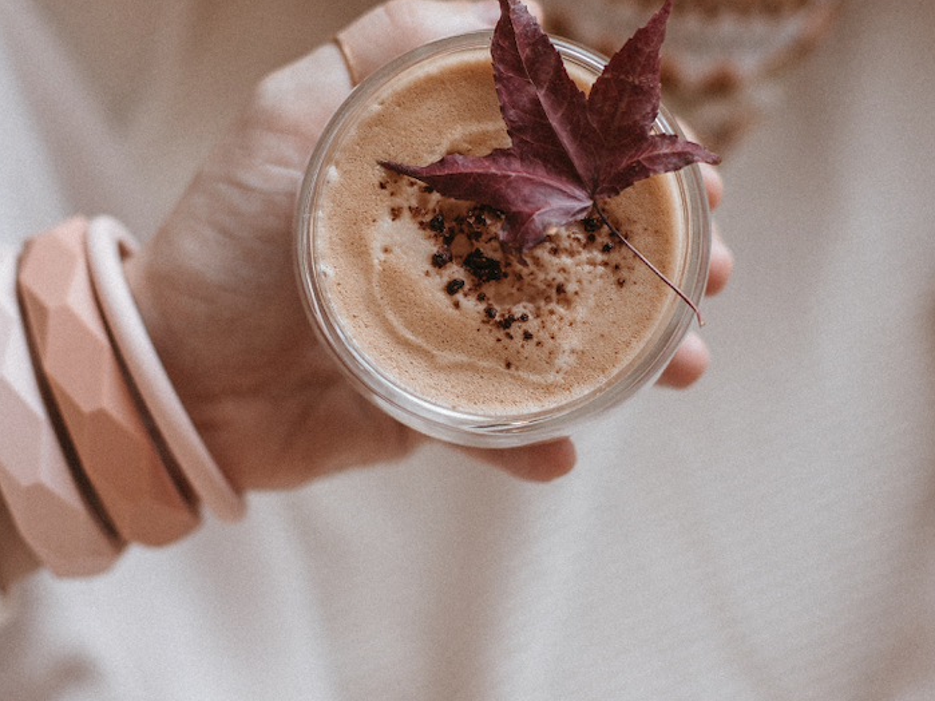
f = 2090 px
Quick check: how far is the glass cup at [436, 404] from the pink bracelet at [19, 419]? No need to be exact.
about 97 millimeters
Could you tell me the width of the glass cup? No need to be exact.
about 85 millimeters
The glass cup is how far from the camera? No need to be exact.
about 437 millimeters
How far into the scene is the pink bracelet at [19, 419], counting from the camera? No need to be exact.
about 465 millimeters
